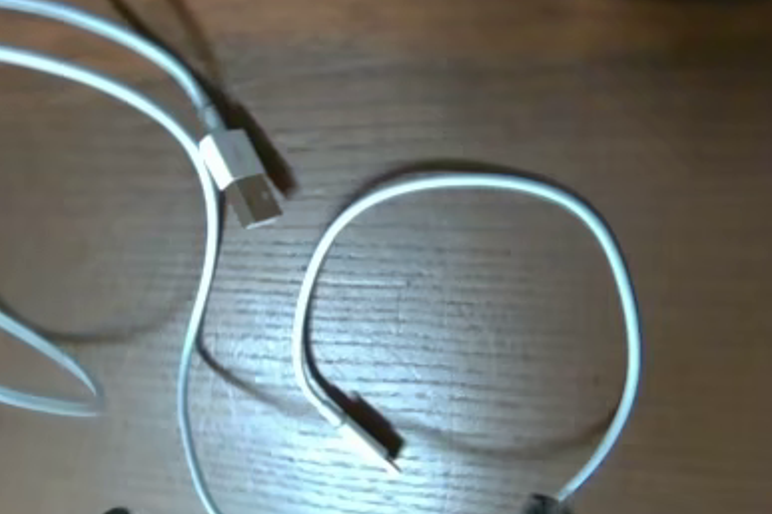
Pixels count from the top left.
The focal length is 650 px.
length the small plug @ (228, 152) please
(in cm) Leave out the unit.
2.7

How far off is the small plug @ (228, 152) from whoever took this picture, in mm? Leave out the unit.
171

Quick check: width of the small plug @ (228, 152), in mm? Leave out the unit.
13

